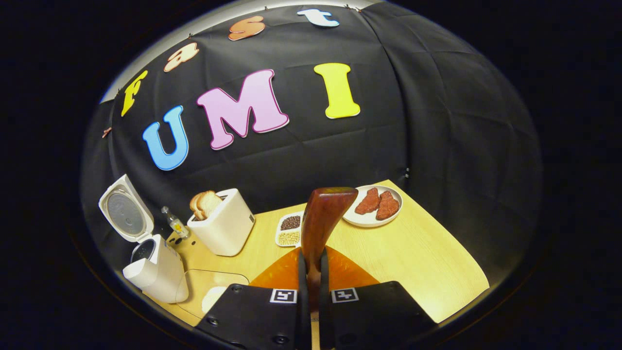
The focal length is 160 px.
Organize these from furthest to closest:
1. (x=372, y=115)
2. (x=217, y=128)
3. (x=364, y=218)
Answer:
1. (x=372, y=115)
2. (x=217, y=128)
3. (x=364, y=218)

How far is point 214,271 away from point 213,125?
24.82 inches

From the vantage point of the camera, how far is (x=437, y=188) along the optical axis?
59.7 centimetres

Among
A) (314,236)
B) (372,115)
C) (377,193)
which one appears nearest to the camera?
(314,236)

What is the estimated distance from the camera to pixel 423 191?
0.69 m

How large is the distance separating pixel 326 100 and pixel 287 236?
1.948 ft

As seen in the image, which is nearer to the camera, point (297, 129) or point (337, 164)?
point (297, 129)

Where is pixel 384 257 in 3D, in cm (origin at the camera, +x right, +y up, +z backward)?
(16.1, -19.4, -27.3)

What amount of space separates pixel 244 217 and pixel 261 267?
0.718 feet

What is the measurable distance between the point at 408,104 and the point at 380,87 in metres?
0.17

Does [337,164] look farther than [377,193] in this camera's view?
Yes

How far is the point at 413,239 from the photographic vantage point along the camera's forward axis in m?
0.28

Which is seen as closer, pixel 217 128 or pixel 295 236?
pixel 295 236

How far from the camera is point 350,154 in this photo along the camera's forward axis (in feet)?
2.22

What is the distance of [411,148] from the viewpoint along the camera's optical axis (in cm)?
68.6

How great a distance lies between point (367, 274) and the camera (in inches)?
3.21

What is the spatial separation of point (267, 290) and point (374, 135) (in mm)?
739

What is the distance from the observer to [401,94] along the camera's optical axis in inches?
23.08

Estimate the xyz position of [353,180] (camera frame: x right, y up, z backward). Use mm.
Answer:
(202, -7, -729)

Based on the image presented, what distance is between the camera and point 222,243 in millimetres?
360

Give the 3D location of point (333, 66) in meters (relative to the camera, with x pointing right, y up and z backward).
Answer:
(0.099, 0.554, -0.508)

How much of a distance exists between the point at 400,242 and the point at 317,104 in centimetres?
61.4

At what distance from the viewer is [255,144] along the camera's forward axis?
60.3cm
